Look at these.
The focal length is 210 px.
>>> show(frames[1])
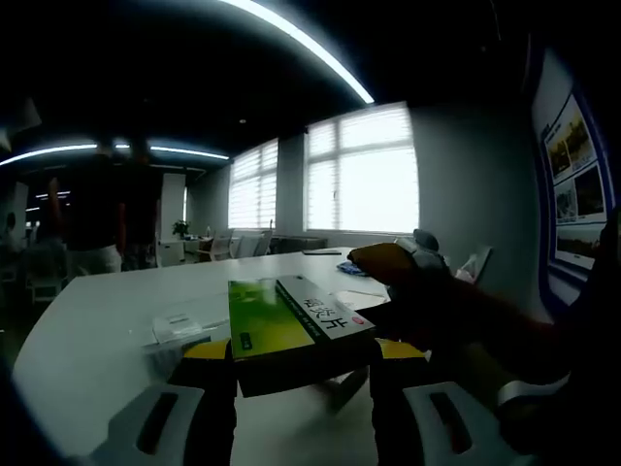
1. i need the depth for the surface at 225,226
16.0ft
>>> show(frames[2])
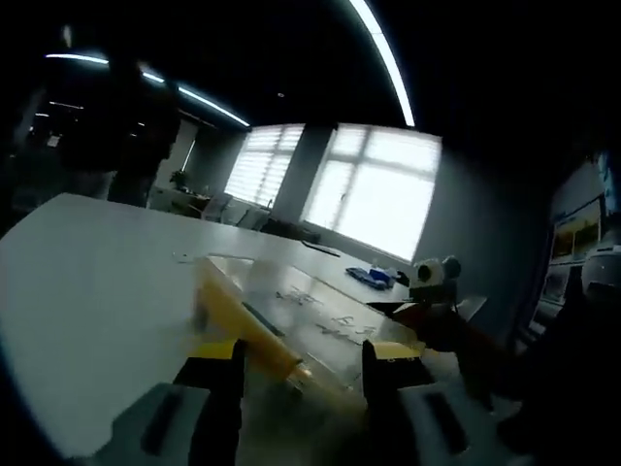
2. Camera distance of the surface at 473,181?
6.0ft
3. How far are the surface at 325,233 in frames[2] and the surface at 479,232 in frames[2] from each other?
6.9ft
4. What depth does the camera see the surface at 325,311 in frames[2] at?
0.6ft
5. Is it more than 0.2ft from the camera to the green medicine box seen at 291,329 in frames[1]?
Yes
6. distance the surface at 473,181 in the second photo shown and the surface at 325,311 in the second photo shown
9.0ft
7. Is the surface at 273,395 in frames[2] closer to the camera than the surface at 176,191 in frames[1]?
Yes
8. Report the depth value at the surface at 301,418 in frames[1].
0.6ft
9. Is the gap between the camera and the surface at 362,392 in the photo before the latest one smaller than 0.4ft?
No
